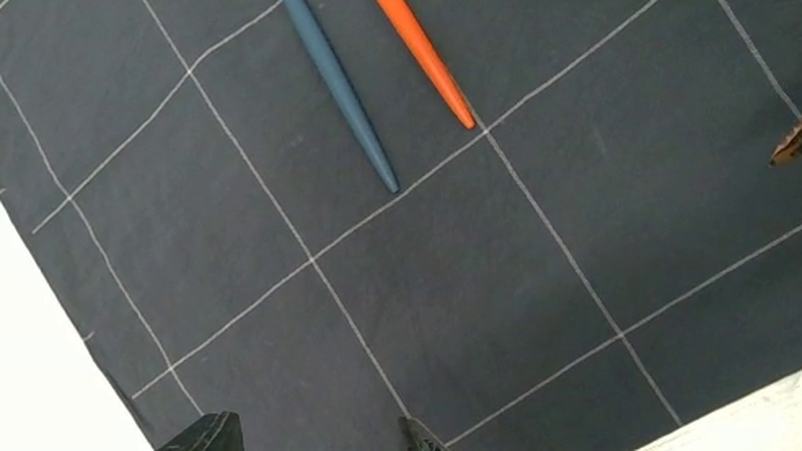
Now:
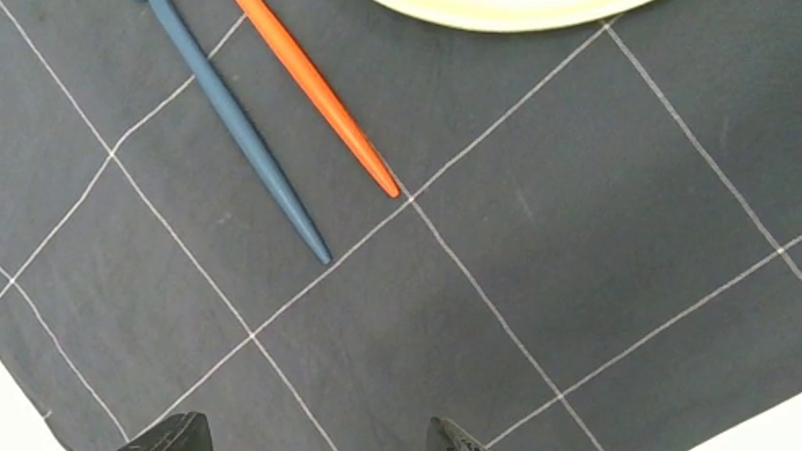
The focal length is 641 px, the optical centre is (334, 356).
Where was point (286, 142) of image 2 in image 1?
[366, 69]
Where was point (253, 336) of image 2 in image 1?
[313, 260]
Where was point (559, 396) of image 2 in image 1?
[620, 335]
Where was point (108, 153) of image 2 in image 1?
[185, 71]
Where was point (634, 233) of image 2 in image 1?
[708, 172]
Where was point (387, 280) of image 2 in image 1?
[454, 210]
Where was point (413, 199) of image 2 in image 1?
[487, 131]
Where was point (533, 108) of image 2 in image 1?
[617, 45]
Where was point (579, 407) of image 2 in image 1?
[639, 347]
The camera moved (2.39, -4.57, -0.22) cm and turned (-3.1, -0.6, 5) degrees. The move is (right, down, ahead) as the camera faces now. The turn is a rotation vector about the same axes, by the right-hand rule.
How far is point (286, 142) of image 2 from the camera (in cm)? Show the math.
In image 1: (366, 69)
Lens distortion: small
Corrected for the turn = (366, 69) rotated by (3.1, 0.6, -5) degrees = (346, 24)
Shift in y = 24 - 142 = -118 px
Pixels from centre = 24 - 356 = -332 px
Depth = (focal length · move down - pixels from centre · move ahead) / shift = (641 · (-4.57) - (-332) · (-0.22)) / (-118) = (-2929.37 - 73.04) / (-118) = -3002.41 / (-118) = 25.4 cm
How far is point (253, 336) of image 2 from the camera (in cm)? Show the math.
In image 1: (313, 260)
Lens distortion: small
Corrected for the turn = (313, 260) rotated by (3.1, 0.6, -5) degrees = (310, 226)
Shift in y = 226 - 336 = -110 px
Pixels from centre = 226 - 356 = -130 px
Depth = (focal length · move down - pixels from centre · move ahead) / shift = (641 · (-4.57) - (-130) · (-0.22)) / (-110) = (-2929.37 - 28.6) / (-110) = -2957.97 / (-110) = 26.9 cm
